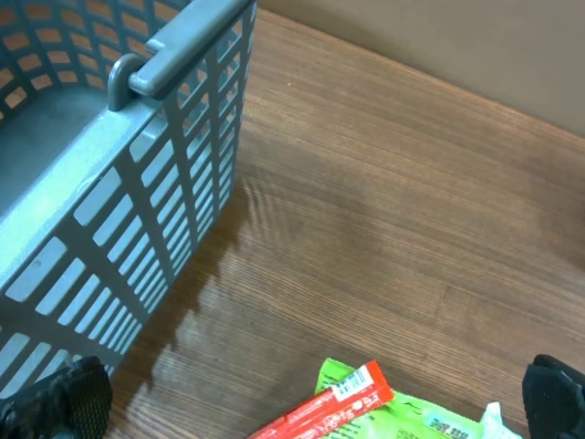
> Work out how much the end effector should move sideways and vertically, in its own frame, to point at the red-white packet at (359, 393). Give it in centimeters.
Move the gripper 3.3 cm right and 19.4 cm down.
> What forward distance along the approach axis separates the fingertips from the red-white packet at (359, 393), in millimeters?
Approximately 175 mm.
